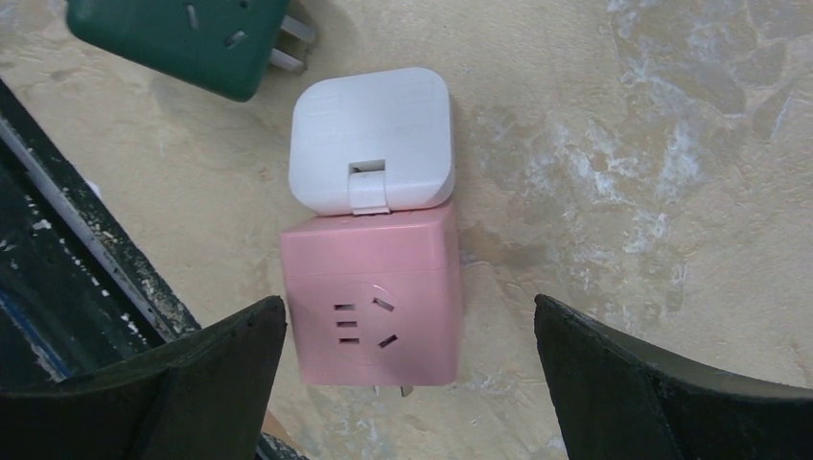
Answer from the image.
As viewed by the camera, the pink cube socket located at (371, 265) sits, relative to the gripper fingers, on the left.
Vertical direction of the pink cube socket located at (371, 265) from the green cube socket located at (204, 40) in the frame: down
To place the green cube socket located at (204, 40) at the pink cube socket located at (371, 265), the robot would have to move it horizontally to the right in the image.
